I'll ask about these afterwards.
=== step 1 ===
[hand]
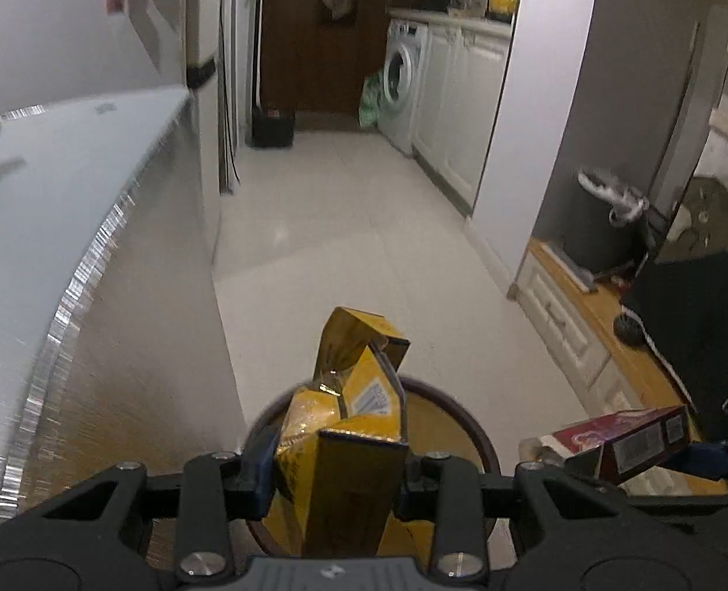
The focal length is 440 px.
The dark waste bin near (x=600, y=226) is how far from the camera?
1.16 m
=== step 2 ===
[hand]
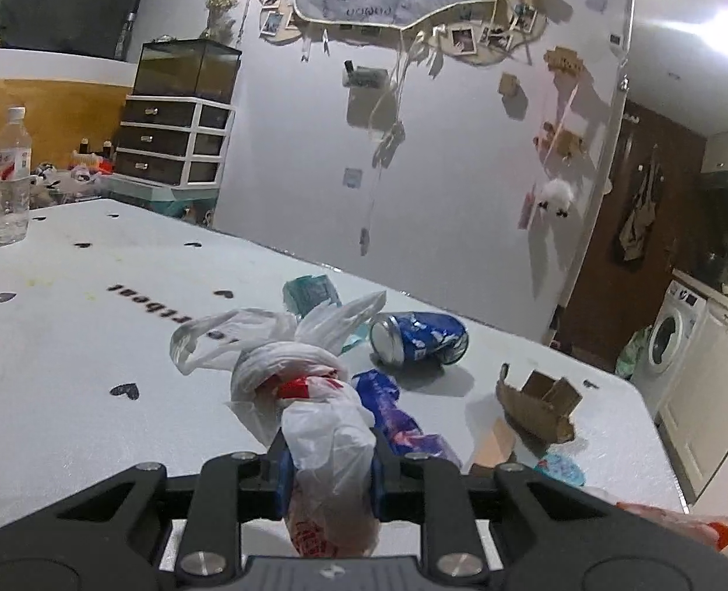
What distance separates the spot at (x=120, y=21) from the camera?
1.33 m
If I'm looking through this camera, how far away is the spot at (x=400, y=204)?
1.23 m
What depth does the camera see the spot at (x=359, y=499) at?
0.11 m
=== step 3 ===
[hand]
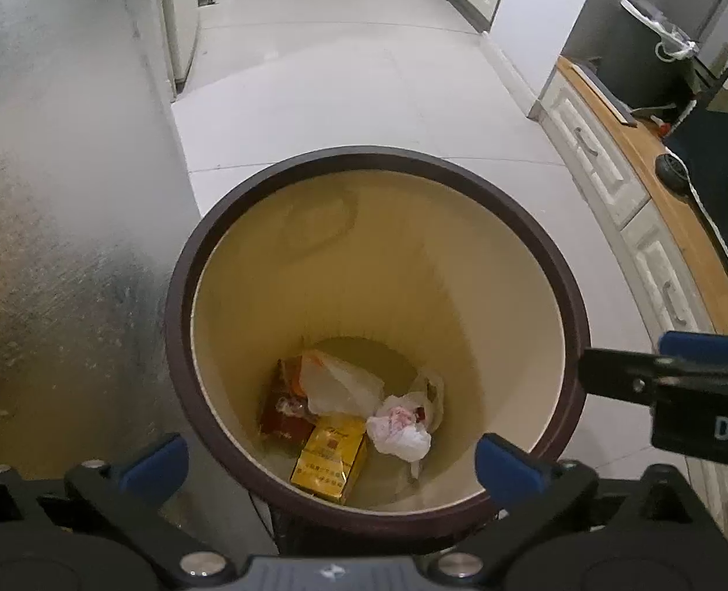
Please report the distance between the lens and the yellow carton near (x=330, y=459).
0.40 m
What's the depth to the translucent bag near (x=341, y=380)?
0.41 m
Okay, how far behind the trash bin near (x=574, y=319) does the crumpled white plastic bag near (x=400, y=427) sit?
0.11 m
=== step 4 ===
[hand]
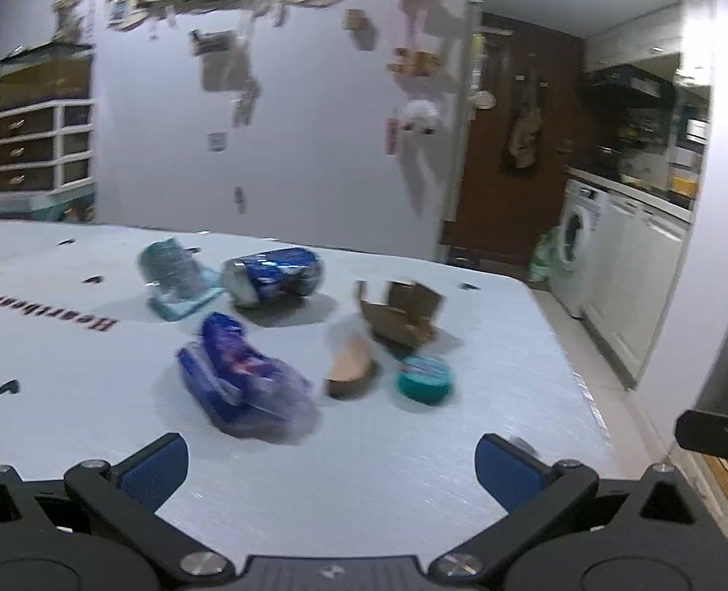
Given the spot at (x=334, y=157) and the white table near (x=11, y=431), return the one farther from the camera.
the spot at (x=334, y=157)
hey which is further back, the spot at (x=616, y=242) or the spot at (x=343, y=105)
the spot at (x=616, y=242)
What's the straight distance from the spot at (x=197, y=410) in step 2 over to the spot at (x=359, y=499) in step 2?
0.25 m
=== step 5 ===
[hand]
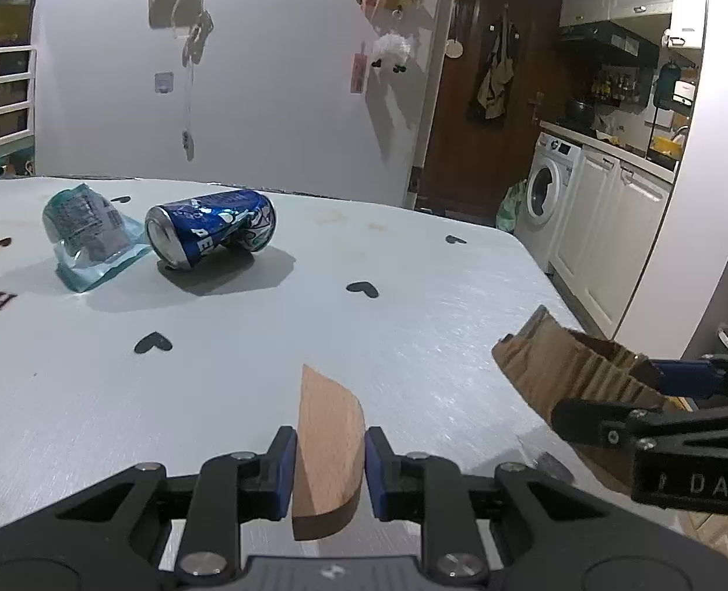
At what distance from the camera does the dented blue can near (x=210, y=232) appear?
0.32 m
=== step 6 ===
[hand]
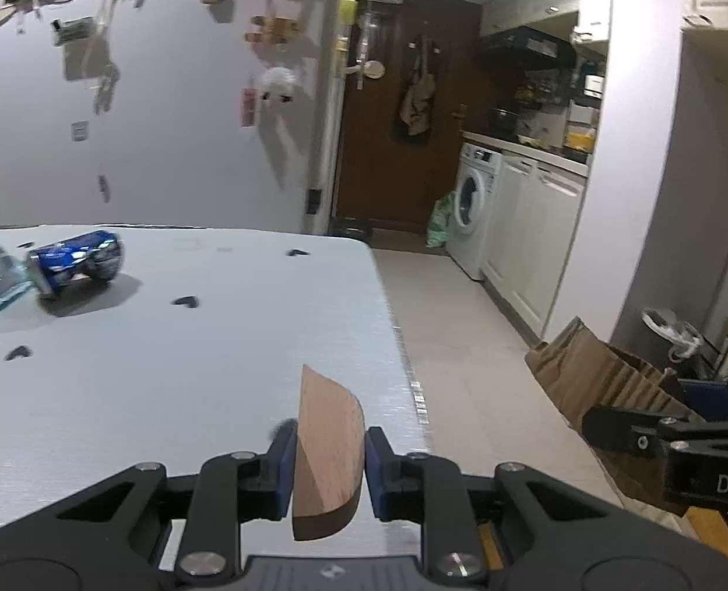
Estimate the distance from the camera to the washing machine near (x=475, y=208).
2.65 m
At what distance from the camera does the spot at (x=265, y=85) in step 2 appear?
1.29 m
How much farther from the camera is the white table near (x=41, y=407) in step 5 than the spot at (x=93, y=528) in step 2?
0.13 m
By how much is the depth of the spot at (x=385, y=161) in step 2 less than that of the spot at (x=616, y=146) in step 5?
0.95 m
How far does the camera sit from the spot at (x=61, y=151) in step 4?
1.04 m
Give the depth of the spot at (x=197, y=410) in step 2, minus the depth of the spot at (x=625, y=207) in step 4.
-1.70 m
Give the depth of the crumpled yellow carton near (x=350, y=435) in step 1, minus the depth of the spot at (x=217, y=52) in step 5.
-0.83 m
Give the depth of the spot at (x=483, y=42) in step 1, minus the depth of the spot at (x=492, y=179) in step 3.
0.50 m
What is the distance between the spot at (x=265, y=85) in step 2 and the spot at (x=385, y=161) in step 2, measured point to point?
0.49 m
